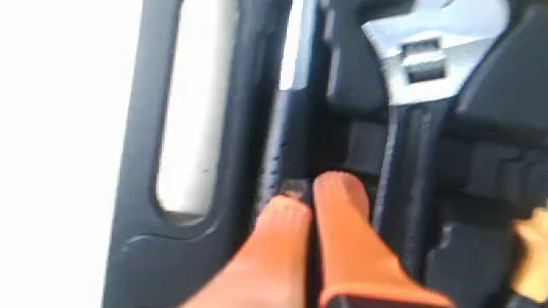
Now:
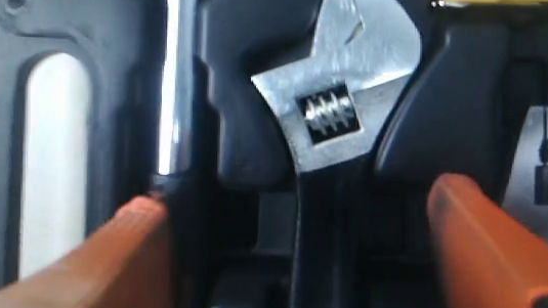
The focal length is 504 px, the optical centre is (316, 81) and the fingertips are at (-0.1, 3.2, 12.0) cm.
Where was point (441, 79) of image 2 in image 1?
[520, 47]
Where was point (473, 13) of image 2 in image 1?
out of view
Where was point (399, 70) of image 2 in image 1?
[485, 35]
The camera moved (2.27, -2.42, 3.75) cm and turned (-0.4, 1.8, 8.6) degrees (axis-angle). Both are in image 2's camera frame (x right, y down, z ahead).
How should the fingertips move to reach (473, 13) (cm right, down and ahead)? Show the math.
Same point in image 1: out of view, so can't triangulate
Depth by eye ≈ 14.4 cm
Right of the camera = (x - centre x) · depth / focal length = (473 - 316) · 14.4 / 504 = 4.5 cm
Down from the camera = (y - centre y) · depth / focal length = (13 - 81) · 14.4 / 504 = -1.9 cm
From the fingertips = (right, down, depth) - fingertips = (4.5, -1.9, 14.4) - (-0.1, 3.2, 12.0) = (4.6, -5.1, 2.4) cm
Between the fingers? no
